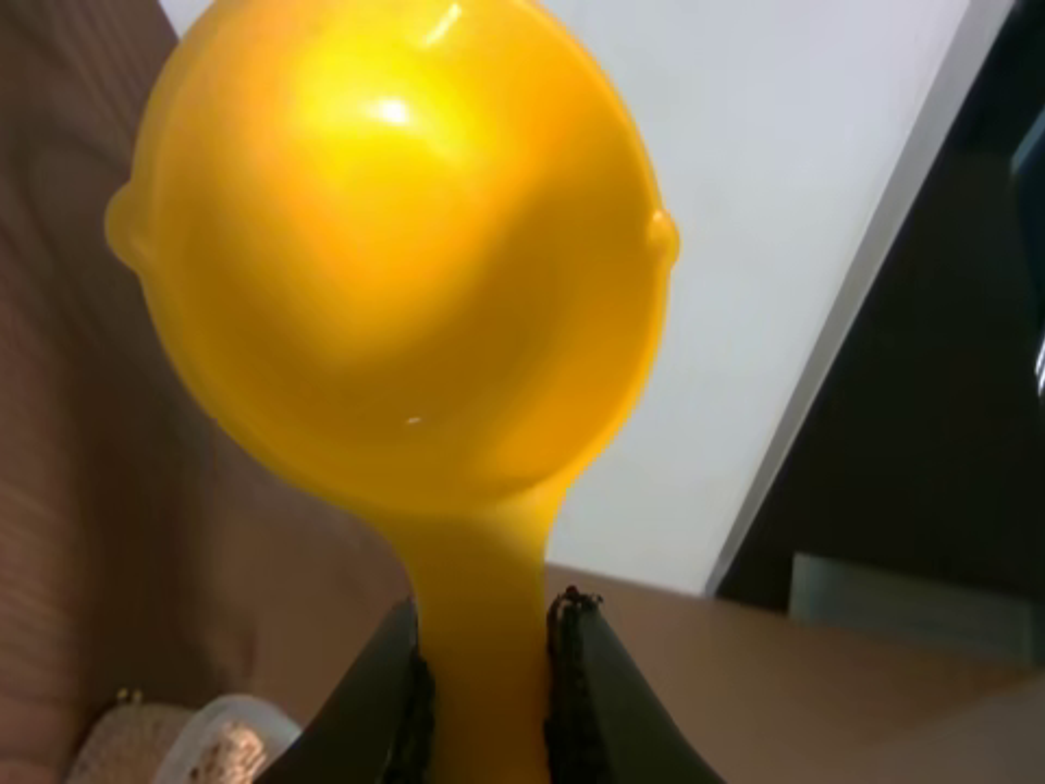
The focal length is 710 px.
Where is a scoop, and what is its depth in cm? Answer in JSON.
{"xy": [392, 264], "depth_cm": 10.0}
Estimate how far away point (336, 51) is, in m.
0.092
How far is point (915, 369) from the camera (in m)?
0.687
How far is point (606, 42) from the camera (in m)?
0.308
